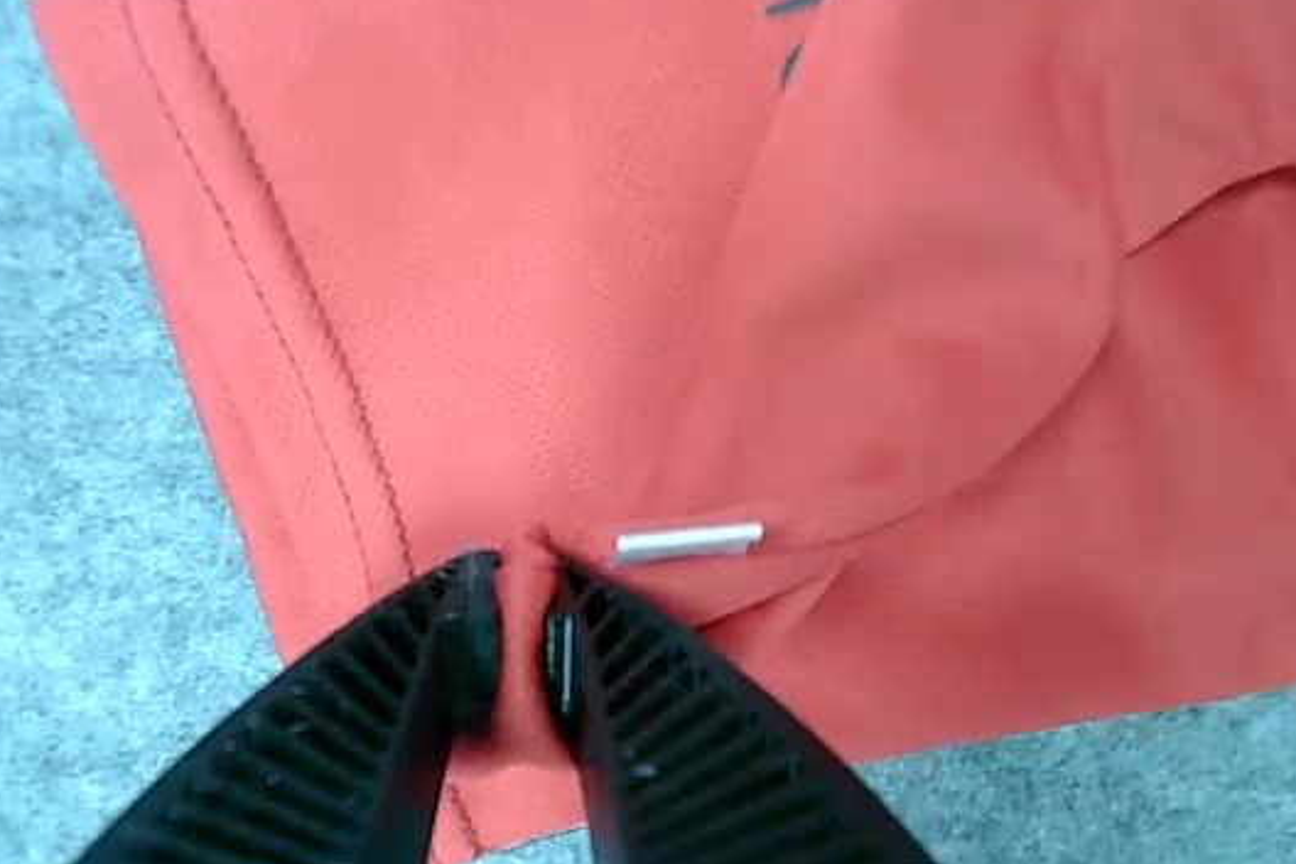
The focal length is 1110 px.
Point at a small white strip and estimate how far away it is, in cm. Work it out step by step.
Pixel: (722, 538)
Opposite edges: (618, 550), (762, 535)
Span in the image = sqrt((762 - 618)**2 + (550 - 535)**2) = 145 px
True span ~ 1.8 cm
Depth = focal length * true span / span in the image = 1110 * 1.8 / 145 = 13.8 cm
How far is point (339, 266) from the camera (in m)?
0.140
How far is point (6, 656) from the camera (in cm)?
17.3
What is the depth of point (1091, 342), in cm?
13.4
